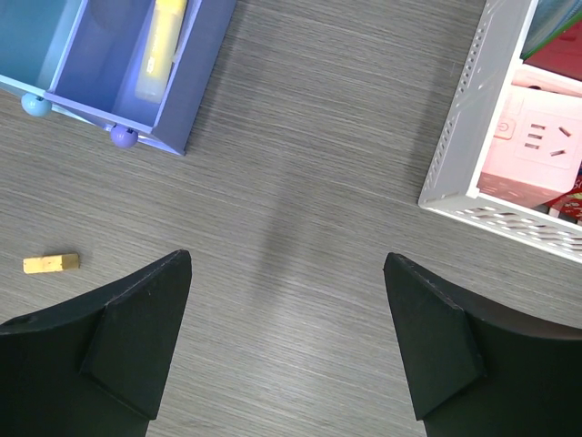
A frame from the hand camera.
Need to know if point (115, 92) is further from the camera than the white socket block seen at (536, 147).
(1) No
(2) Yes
2
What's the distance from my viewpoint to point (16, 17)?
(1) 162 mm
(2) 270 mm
2
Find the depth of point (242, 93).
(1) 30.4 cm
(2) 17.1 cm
1
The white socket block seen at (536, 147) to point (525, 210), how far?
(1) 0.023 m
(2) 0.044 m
2
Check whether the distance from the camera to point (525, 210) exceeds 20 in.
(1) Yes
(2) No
2
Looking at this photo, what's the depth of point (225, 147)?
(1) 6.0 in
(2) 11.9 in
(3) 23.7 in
2
